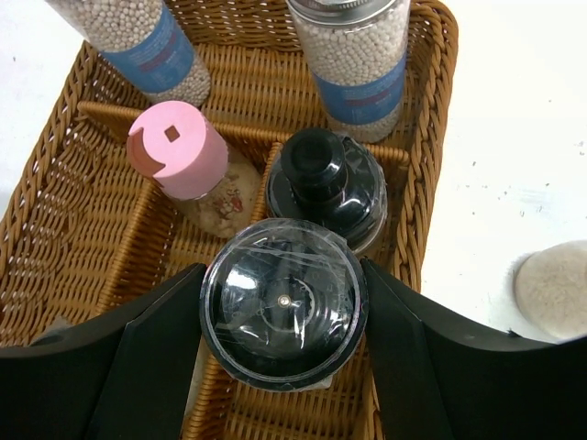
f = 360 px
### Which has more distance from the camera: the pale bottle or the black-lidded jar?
It's the pale bottle.

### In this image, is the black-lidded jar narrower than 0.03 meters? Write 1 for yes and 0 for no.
0

